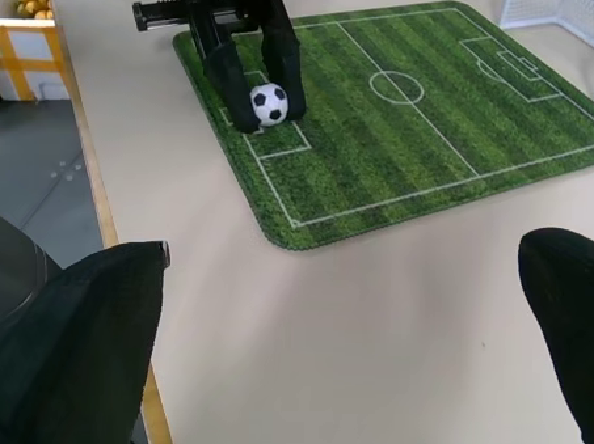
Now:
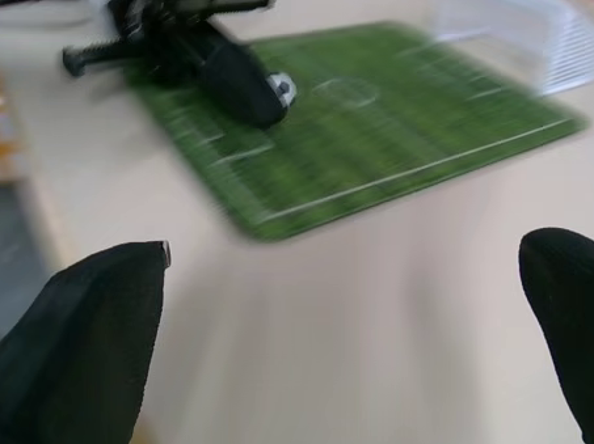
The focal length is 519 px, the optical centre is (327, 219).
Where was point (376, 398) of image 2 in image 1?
[366, 423]
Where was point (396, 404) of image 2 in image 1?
[383, 430]
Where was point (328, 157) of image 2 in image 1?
[363, 163]
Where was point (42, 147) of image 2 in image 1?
[98, 126]
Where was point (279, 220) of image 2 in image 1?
[306, 230]
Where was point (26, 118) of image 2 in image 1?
[87, 93]
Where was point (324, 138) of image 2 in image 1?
[363, 140]
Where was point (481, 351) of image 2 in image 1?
[472, 389]
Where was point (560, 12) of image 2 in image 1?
out of view
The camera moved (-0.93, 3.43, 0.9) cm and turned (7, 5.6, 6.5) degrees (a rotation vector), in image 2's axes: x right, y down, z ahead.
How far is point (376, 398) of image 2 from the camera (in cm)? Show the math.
Match in image 1: (366, 423)
Lens distortion: small
Without the rotation = (366, 423) rotated by (-7, -5.6, -6.5) degrees = (344, 496)
Shift in y = 496 − 398 = 98 px
Pixels from centre = 496 − 219 = 277 px
Depth = (focal length × move down − pixels from centre × move ahead) ÷ shift = (519 × 3.43 − 277 × 0.9) ÷ 98 = (1780.17 − 249.3) ÷ 98 = 1530.87 ÷ 98 = 15.6 cm
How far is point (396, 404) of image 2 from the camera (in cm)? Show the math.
Match in image 1: (383, 430)
Lens distortion: small
Without the rotation = (383, 430) rotated by (-7, -5.6, -6.5) degrees = (362, 501)
Shift in y = 501 − 404 = 97 px
Pixels from centre = 501 − 219 = 282 px
Depth = (focal length × move down − pixels from centre × move ahead) ÷ shift = (519 × 3.43 − 282 × 0.9) ÷ 97 = (1780.17 − 253.8) ÷ 97 = 1526.37 ÷ 97 = 15.7 cm
